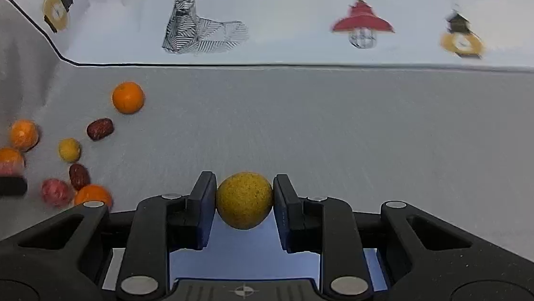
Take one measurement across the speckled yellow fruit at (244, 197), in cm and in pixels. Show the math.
True size ≈ 2.2 cm
Endpoints: (244, 172), (244, 229)
Apparent size = 229 − 172 = 57 px
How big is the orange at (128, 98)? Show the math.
True size ≈ 3.7 cm
Endpoints: (121, 84), (135, 112)
Apparent size = √((135 − 121)² + (112 − 84)²) = 31 px
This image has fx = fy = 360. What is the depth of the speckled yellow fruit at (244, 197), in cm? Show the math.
Depth = focal length × true size ÷ apparent size = 360 × 2.2 ÷ 57 = 13.9 cm
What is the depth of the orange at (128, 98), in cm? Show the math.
Depth = focal length × true size ÷ apparent size = 360 × 3.7 ÷ 31 = 43.0 cm
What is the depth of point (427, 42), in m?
0.41
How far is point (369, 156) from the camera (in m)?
0.32
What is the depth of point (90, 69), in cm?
48.7
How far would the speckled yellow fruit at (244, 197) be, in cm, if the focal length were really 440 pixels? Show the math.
Depth = focal length × true size ÷ apparent size = 440 × 2.2 ÷ 57 = 17.0 cm
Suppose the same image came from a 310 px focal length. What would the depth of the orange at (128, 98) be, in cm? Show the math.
Depth = focal length × true size ÷ apparent size = 310 × 3.7 ÷ 31 = 37.0 cm
